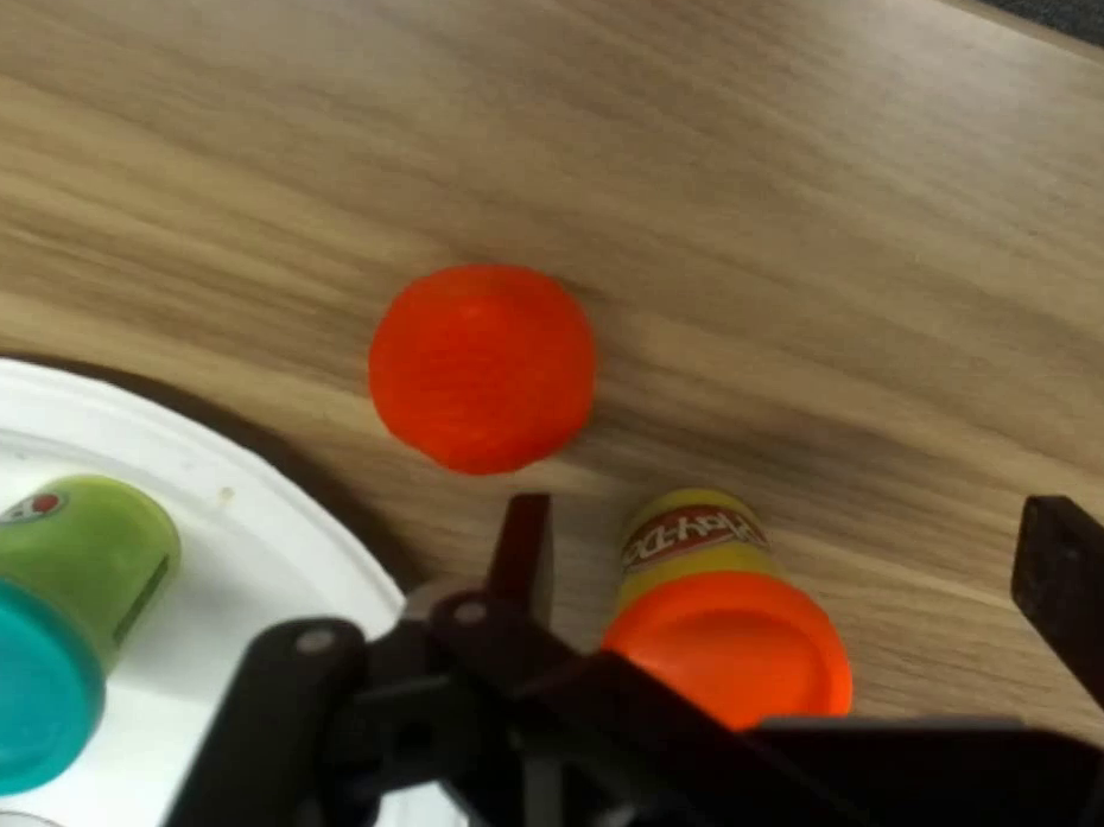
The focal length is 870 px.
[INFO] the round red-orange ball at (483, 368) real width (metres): 0.04
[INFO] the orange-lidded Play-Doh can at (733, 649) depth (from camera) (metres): 0.17
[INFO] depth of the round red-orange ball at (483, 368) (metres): 0.16
